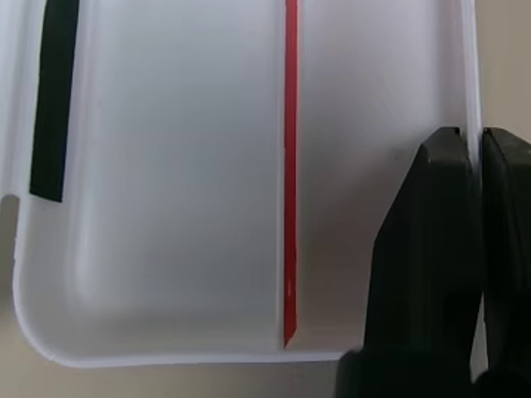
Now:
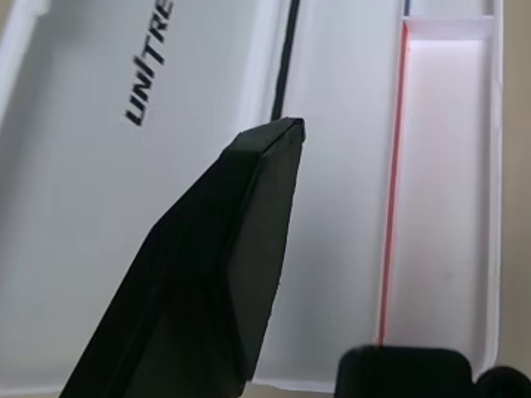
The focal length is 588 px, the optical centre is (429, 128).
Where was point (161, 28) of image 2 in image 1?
out of view
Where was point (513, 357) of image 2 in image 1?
out of view
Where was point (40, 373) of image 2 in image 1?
out of view
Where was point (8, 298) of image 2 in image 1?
out of view
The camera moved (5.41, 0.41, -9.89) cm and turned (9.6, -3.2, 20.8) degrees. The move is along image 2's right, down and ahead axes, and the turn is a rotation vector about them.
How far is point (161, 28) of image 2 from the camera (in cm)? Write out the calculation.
Match in image 1: out of view, so can't triangulate
Depth by eye ≈ 18.9 cm
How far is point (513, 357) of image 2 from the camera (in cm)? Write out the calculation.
Match in image 1: out of view, so can't triangulate
Depth by eye ≈ 18.8 cm
